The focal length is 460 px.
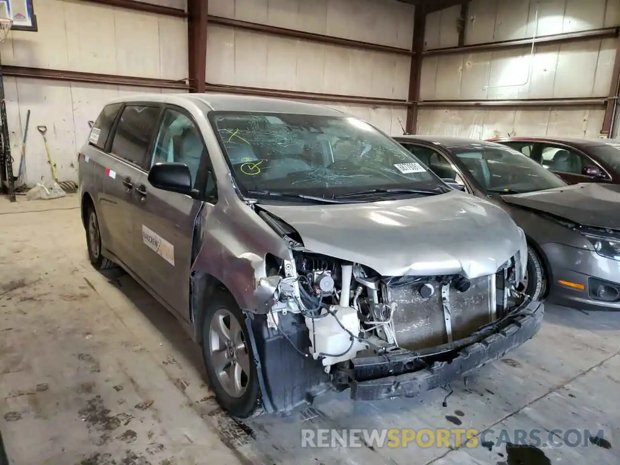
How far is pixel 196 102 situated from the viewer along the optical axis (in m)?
2.79

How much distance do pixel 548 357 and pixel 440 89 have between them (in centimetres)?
1147

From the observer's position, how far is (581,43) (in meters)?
10.3

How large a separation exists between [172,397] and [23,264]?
113 inches

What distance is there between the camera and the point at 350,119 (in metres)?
3.24

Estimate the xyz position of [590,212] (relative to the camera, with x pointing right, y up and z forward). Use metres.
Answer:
(2.07, 0.14, 3.43)

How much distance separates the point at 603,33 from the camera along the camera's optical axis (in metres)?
9.89

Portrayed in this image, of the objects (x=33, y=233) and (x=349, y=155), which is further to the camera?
(x=33, y=233)

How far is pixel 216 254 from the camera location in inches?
84.6

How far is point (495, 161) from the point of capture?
4.50 metres

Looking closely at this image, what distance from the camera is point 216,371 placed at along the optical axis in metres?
2.37

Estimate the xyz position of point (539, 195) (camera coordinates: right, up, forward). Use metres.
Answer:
(1.90, 0.30, 3.85)

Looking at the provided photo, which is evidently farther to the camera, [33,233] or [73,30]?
[73,30]

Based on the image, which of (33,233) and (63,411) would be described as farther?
(33,233)

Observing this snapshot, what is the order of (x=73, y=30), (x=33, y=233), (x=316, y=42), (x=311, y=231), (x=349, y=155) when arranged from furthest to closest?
(x=316, y=42)
(x=73, y=30)
(x=33, y=233)
(x=349, y=155)
(x=311, y=231)

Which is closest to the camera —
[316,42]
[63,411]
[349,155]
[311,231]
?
[311,231]

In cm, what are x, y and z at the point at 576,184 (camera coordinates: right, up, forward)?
(252, 45, 439)

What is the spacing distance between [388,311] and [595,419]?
54.2 inches

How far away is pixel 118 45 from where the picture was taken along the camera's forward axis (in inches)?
360

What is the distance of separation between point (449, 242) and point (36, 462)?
2.02 meters

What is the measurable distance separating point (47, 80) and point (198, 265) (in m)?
8.19

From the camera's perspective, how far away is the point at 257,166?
95.3 inches

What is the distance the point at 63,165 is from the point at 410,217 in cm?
878
